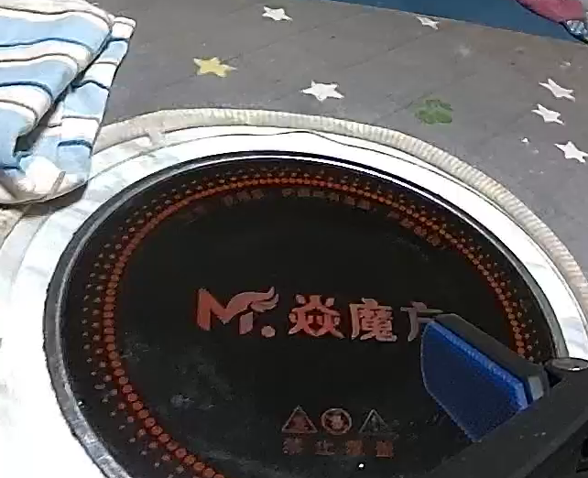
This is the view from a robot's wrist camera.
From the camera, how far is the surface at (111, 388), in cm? About 25.5 cm
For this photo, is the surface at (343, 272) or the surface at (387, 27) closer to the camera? The surface at (343, 272)
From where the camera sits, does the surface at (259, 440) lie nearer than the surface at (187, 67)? Yes
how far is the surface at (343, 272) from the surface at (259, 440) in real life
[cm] About 10.3 cm
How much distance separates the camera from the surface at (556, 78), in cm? About 53.3 cm
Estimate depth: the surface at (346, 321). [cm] About 30.6 cm
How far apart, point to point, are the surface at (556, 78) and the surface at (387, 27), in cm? About 14.9 cm
